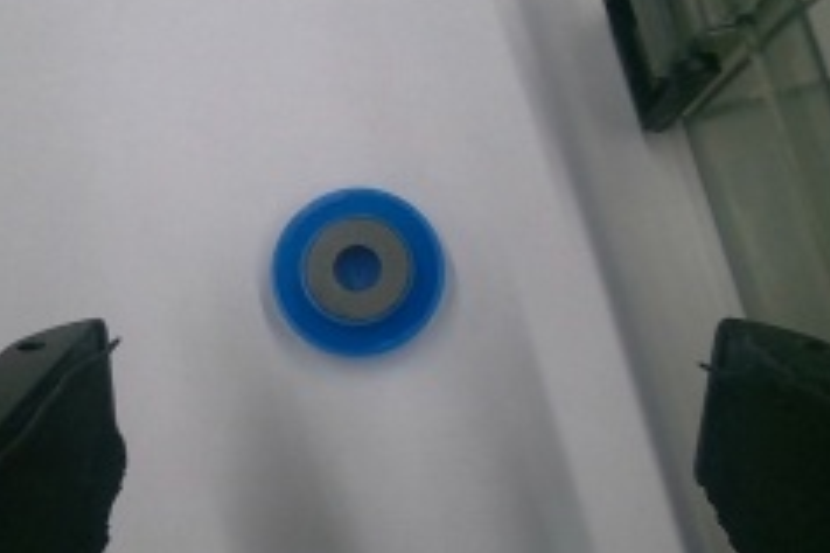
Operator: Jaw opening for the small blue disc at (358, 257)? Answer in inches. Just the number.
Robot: 1.1
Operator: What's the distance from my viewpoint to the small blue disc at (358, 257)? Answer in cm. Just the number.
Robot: 13.0
